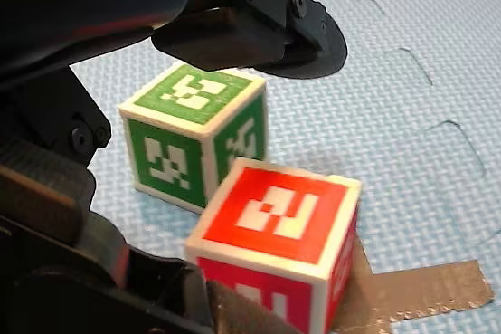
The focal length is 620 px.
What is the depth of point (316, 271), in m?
0.12
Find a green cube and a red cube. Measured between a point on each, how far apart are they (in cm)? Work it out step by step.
Green cube: at (194, 130), depth ≈ 16.6 cm
Red cube: at (276, 236), depth ≈ 13.3 cm
Offset in the image plane ≈ 3.4 cm
Depth offset = 16.6 - 13.3 = 3.3 cm
Total distance = √(offset in the image plane² + depth offset²) = √(3.4² + 3.3²) = 4.7 cm
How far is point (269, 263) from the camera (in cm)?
12.8
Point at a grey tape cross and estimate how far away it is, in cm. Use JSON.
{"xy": [425, 294], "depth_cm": 16.4}
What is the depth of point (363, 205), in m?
0.19
